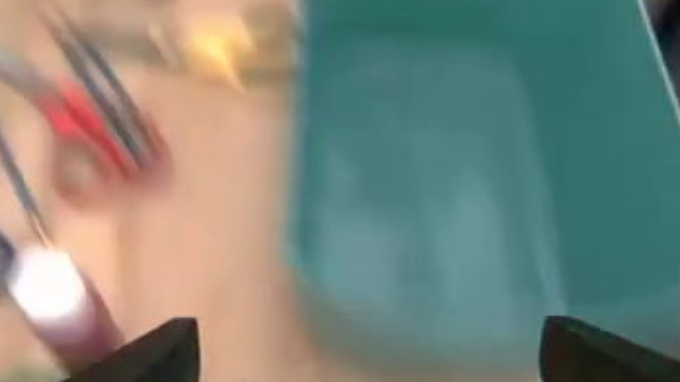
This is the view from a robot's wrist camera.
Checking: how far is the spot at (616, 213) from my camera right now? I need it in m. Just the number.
0.330
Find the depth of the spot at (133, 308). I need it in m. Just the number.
0.353
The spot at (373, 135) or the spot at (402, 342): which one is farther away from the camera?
spot at (373, 135)
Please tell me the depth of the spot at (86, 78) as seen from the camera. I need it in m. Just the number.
0.441
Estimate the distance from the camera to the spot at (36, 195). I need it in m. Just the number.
0.389
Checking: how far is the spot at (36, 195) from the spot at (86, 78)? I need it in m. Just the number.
0.098
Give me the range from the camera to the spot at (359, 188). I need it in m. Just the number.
0.409
